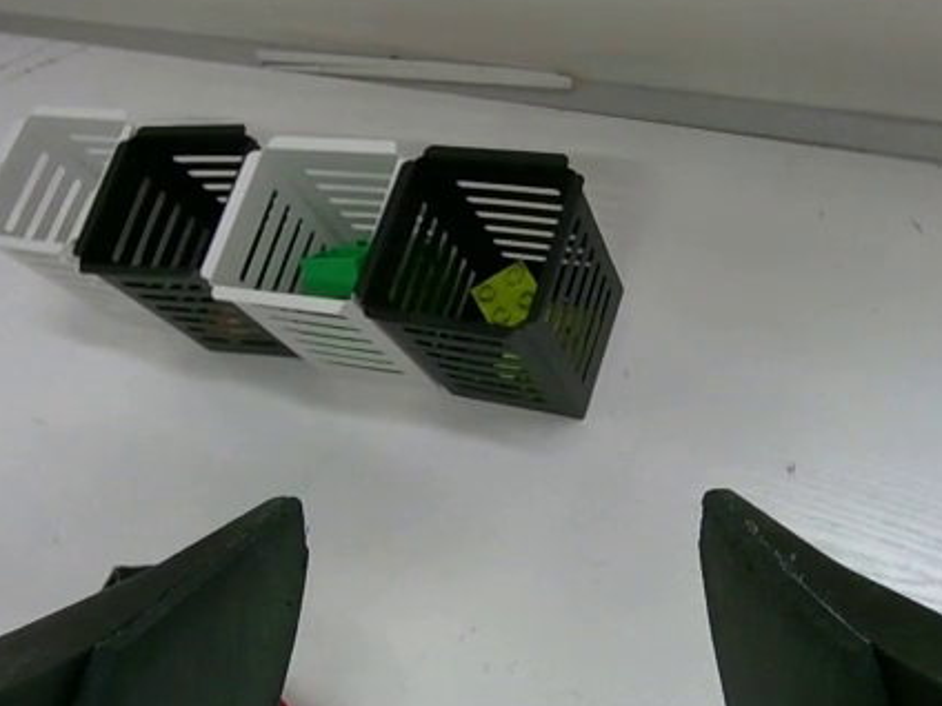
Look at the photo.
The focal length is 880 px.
The remaining forward travel before the fingers are even with the black bin at pixel 472,214 is 26 centimetres.
The left-right offset of the black bin at pixel 472,214 with respect to the end effector is 2 centimetres to the left.
In the pointing direction, the distance still to close between the jaws and the white bin at pixel 309,194 is 29 centimetres.
